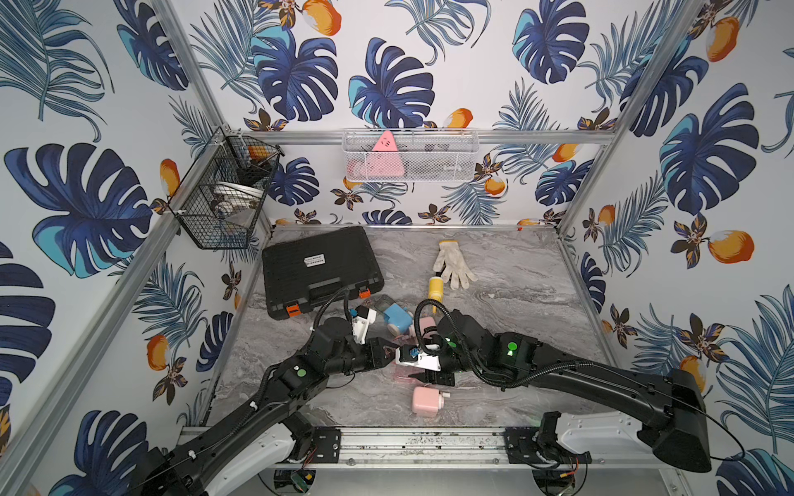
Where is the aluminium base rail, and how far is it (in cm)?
(465, 448), 77.3 cm
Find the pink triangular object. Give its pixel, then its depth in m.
(384, 160), 0.923 m
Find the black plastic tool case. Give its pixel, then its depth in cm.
(302, 273), 101.5 cm
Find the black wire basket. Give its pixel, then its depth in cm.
(222, 205), 84.5 cm
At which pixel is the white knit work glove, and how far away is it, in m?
(456, 268), 1.082 m
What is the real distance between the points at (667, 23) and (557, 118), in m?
0.289
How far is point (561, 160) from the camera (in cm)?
104.1
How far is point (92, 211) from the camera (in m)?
0.550
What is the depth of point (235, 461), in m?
0.535
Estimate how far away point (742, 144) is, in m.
0.602
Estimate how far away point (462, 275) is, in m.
1.081
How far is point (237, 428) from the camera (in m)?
0.474
